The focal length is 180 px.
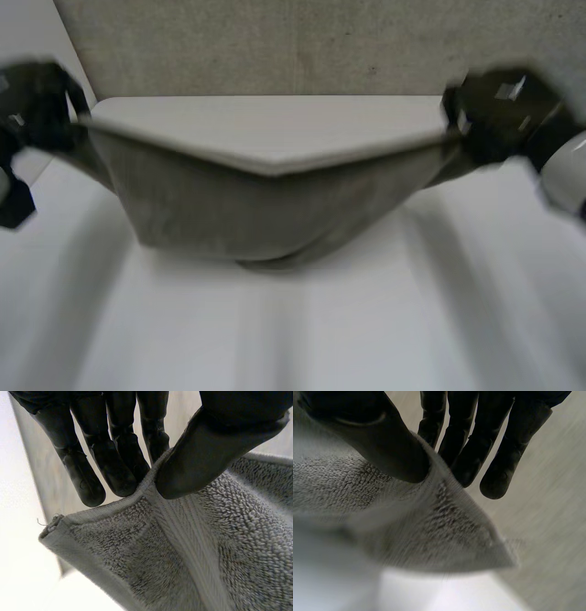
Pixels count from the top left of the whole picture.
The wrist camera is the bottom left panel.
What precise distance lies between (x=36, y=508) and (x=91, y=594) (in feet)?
1.126

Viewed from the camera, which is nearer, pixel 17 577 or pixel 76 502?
pixel 17 577

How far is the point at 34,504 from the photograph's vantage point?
1.996 ft

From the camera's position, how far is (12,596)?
466 mm

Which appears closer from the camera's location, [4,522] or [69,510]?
[4,522]

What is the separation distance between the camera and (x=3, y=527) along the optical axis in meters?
0.482

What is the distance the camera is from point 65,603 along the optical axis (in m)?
0.499

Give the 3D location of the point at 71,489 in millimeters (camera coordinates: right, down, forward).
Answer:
(-274, -48, 657)

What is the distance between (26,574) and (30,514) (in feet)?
0.611

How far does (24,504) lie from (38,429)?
0.269 metres

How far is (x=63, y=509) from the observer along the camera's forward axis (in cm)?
65.9

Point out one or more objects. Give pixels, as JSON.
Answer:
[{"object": "towel", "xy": [192, 556]}]

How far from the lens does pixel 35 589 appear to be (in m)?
0.538

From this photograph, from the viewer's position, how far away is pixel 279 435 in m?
0.744

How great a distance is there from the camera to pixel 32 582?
0.533m

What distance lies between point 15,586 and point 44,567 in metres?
0.114

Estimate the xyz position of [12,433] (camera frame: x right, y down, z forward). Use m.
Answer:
(-0.433, -0.222, 0.575)
